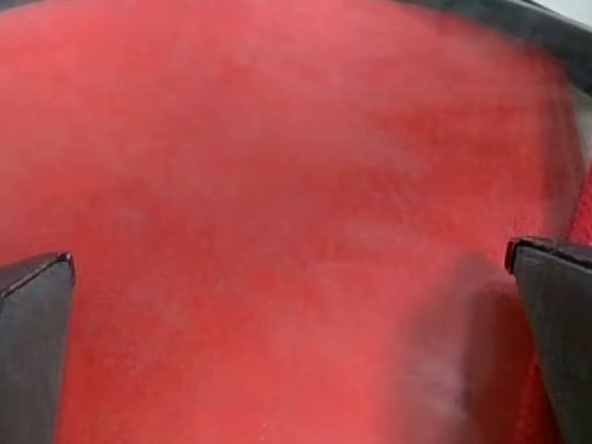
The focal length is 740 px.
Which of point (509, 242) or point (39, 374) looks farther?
point (509, 242)

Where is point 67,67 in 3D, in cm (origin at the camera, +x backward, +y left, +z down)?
(-14.0, 4.5, -3.0)

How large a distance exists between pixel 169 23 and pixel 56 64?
0.081 feet

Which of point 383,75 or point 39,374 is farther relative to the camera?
point 383,75

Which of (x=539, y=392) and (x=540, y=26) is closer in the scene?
(x=539, y=392)

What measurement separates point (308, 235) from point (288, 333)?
1.8cm

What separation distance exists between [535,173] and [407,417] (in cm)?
5.1

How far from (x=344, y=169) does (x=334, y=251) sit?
0.059 ft

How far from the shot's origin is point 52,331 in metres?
0.09

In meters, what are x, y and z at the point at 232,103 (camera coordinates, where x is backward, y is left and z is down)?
(-0.141, 0.012, -0.023)

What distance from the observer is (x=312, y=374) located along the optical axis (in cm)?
10.8

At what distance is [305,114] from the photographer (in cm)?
14.0

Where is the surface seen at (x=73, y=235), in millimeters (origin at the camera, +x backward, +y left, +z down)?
(-118, 37, 2)

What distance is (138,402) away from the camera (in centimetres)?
10.3

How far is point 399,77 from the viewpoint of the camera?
14.3cm

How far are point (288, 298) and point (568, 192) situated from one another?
5.2 centimetres

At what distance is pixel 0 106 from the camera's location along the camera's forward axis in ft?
0.44

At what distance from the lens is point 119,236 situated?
12.0 cm

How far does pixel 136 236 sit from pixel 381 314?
0.136ft

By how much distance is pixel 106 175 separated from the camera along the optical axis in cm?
12.8

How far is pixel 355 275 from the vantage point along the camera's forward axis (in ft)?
0.39
